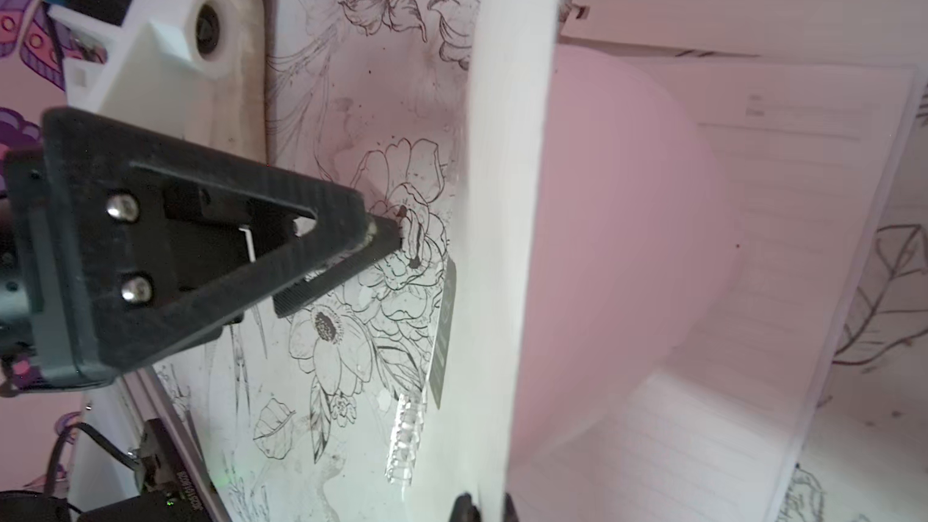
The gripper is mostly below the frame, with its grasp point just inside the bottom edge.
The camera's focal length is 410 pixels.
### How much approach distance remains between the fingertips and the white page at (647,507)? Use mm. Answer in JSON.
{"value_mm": 41}

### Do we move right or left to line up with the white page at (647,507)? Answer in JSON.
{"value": "right"}

